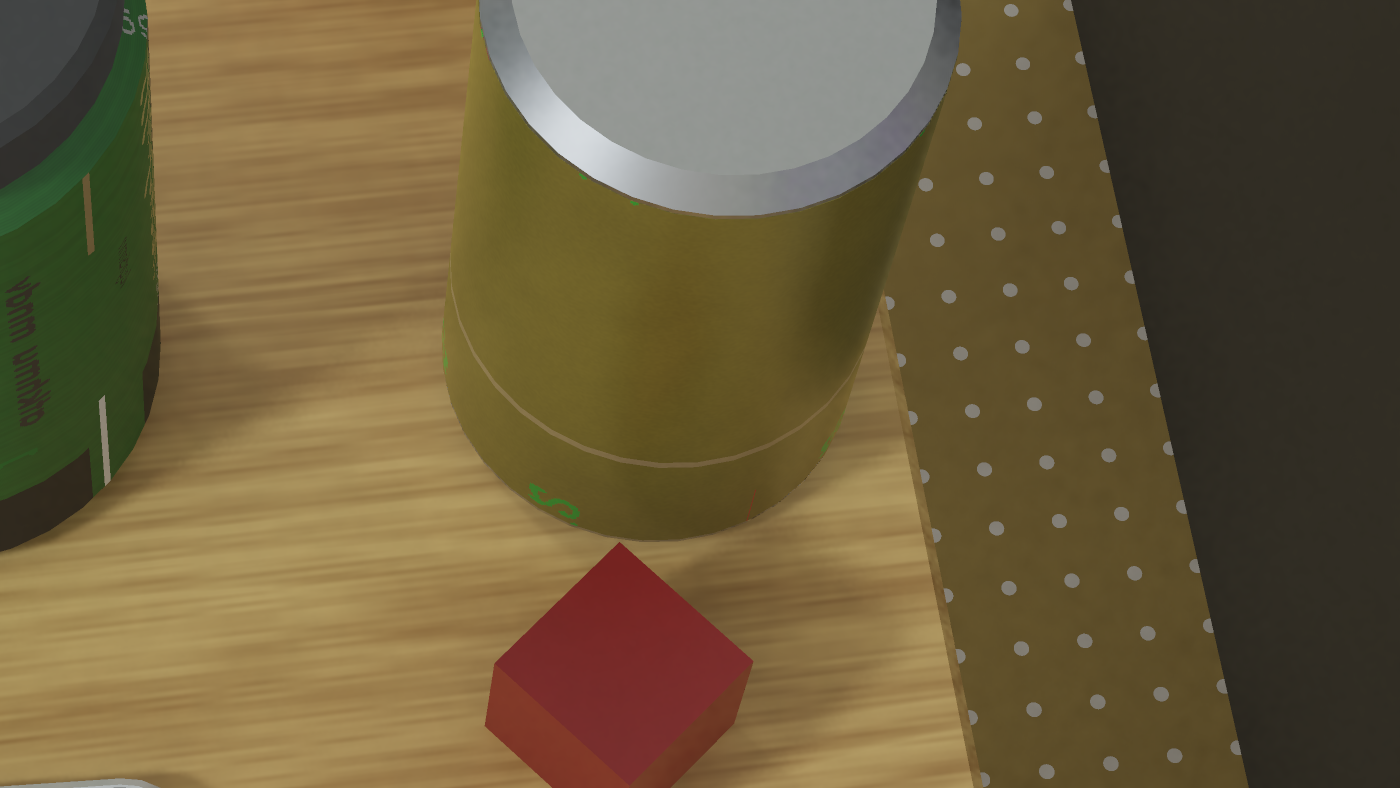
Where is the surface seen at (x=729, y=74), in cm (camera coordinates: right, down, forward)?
(0.4, -4.3, 56.2)

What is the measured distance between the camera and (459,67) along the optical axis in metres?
0.698

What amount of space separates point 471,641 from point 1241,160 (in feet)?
2.986

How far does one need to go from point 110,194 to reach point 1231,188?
3.310 feet

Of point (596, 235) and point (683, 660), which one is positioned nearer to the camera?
point (596, 235)

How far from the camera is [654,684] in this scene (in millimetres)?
627

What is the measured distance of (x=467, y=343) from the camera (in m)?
0.640

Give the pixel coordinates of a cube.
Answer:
[617,683]

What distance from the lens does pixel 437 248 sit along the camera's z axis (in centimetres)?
68.3

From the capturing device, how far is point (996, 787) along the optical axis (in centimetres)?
159.6

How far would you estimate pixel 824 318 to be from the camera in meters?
0.601

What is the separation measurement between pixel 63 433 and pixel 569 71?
0.110 m

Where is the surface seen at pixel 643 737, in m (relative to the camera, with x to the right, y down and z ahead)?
(-0.008, 0.051, 0.623)

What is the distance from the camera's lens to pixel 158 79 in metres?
0.691

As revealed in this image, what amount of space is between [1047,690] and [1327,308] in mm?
236

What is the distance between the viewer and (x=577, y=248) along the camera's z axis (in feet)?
1.897

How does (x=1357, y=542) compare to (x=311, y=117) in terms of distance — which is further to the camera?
(x=1357, y=542)
